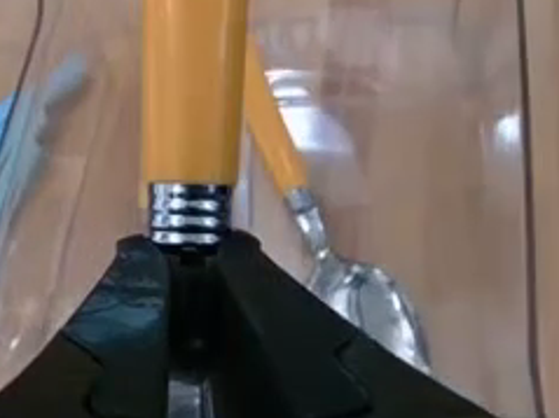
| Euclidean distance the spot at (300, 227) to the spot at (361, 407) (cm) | 26.2 |
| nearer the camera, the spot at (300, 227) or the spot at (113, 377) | spot at (113, 377) |
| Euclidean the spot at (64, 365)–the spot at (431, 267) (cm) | 26.2 |
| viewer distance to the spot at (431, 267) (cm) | 31.7 |
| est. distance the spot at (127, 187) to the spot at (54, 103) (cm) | 6.8 |
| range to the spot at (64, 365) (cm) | 6.7 |
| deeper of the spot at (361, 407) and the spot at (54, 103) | spot at (54, 103) |
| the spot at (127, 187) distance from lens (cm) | 35.3 |
